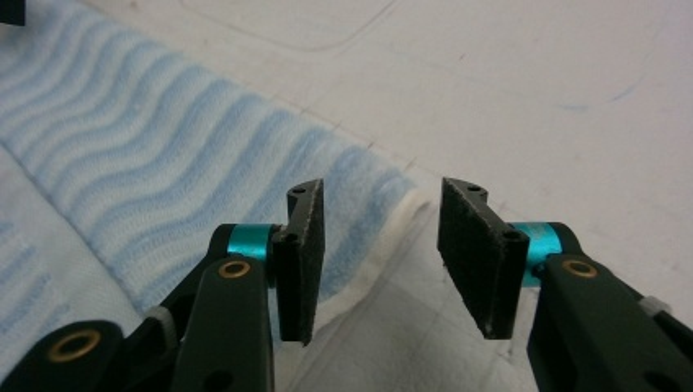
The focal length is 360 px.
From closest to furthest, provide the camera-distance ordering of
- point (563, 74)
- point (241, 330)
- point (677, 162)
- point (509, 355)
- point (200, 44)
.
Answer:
point (241, 330)
point (509, 355)
point (677, 162)
point (563, 74)
point (200, 44)

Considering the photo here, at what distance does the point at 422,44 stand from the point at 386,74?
2.9cm

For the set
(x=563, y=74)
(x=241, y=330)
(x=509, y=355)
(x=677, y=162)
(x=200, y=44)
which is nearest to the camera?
(x=241, y=330)

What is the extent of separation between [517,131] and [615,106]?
0.045 meters

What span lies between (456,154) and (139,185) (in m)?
0.135

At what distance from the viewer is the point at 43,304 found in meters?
0.128

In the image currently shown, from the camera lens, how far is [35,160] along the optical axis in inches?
6.64

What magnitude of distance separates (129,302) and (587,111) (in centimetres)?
18.7

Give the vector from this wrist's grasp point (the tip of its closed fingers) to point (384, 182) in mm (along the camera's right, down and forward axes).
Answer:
(4, -11, 3)

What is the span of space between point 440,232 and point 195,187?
0.097 meters

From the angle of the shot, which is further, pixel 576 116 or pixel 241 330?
pixel 576 116

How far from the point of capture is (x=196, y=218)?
0.132m

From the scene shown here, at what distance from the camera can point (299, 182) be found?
0.135 meters

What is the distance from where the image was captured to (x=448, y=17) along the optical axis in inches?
7.80

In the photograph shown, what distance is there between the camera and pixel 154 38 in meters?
0.216

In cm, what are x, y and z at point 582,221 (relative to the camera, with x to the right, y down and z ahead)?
(8.3, 0.9, 12.4)

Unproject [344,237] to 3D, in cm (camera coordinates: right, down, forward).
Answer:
(-0.1, 1.3, 11.3)

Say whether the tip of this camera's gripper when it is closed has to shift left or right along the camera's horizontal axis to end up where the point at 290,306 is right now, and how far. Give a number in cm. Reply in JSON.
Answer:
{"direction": "left", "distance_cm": 2.0}

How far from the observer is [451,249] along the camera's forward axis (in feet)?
0.303

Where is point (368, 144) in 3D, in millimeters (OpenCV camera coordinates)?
(10, -22, 153)

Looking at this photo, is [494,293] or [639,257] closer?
[494,293]

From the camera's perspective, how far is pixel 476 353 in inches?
4.13

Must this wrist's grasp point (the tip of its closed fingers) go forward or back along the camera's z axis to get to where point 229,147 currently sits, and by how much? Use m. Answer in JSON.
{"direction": "forward", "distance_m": 0.042}

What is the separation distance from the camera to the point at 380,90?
171 millimetres

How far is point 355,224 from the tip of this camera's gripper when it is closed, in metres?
0.007
